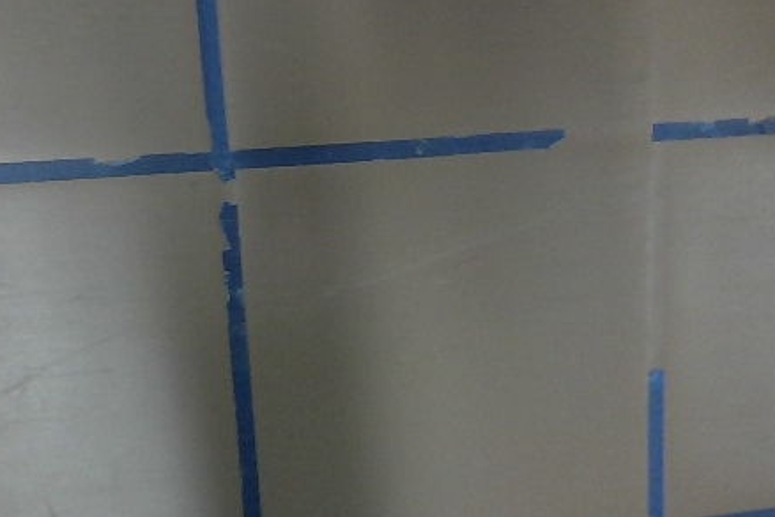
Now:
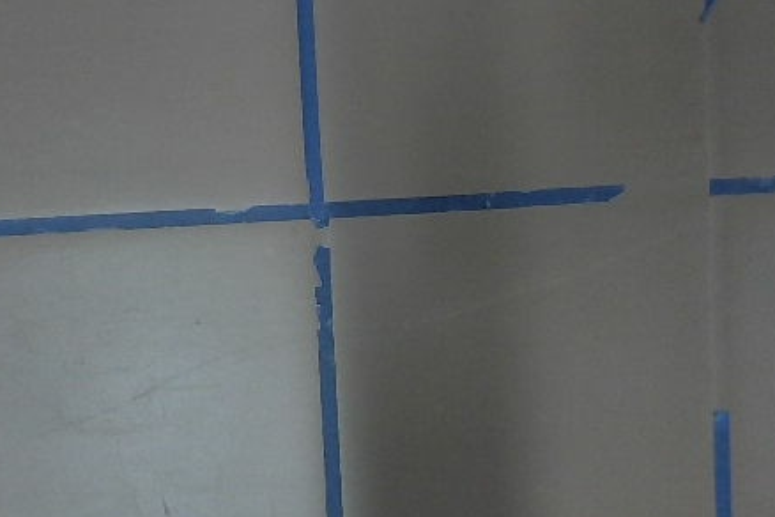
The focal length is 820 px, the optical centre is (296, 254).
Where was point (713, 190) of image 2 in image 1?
[656, 135]
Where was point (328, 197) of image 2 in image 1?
[234, 144]
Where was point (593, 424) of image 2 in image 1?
[527, 389]
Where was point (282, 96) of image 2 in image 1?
[176, 20]
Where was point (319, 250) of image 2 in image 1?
[225, 207]
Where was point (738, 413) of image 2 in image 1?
[672, 370]
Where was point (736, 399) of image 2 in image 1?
[671, 355]
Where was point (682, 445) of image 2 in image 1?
[615, 406]
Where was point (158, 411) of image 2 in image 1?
[36, 404]
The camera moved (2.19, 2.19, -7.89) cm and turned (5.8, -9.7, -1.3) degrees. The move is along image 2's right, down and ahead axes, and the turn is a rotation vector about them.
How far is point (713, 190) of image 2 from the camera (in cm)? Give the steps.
In image 1: (656, 135)
Lens distortion: small
Without the rotation = (656, 135) rotated by (-5.8, 9.7, 1.3) degrees = (834, 222)
Parallax in x = 834 - 713 = 121 px
Pixels from centre = 834 - 296 = 538 px
Depth = (focal length * move right - pixels from centre * move ahead) / parallax = (820 * 2.19 - 538 * (-7.89)) / 121 = (1795.8 - (-4244.82)) / 121 = 6040.62 / 121 = 49.9 cm
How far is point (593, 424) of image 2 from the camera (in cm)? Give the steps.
In image 1: (527, 389)
Lens distortion: small
Without the rotation = (527, 389) rotated by (-5.8, 9.7, 1.3) degrees = (689, 496)
Parallax in x = 689 - 593 = 96 px
Pixels from centre = 689 - 296 = 393 px
Depth = (focal length * move right - pixels from centre * move ahead) / parallax = (820 * 2.19 - 393 * (-7.89)) / 96 = (1795.8 - (-3100.77)) / 96 = 4896.57 / 96 = 51.0 cm
